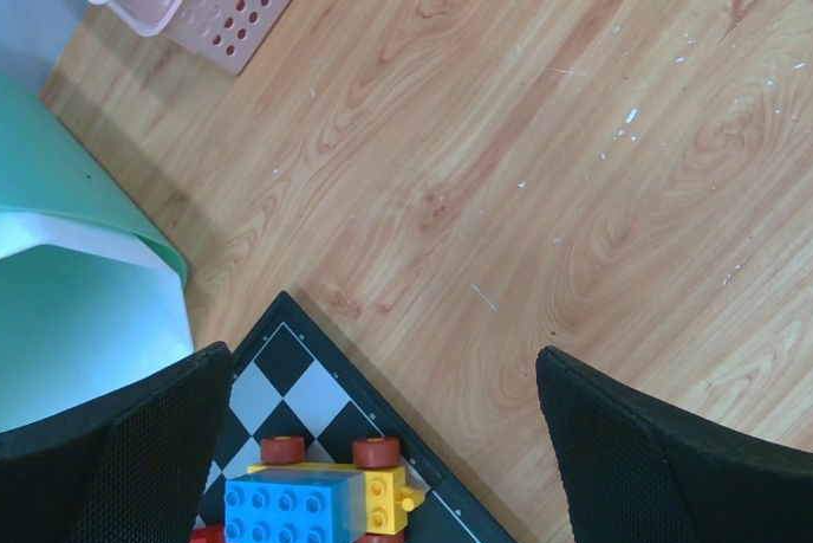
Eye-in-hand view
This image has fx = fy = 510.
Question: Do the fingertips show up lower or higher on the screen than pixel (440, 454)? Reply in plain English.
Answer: In the picture, the fingertips appear higher than pixel (440, 454).

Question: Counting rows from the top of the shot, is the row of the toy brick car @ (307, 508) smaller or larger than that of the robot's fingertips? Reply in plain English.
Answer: The row number is larger for the toy brick car @ (307, 508).

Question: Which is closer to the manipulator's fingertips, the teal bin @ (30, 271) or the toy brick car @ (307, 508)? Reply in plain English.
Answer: That would be the toy brick car.

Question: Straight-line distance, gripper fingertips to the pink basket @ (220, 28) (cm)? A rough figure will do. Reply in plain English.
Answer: Distance is 32 cm.

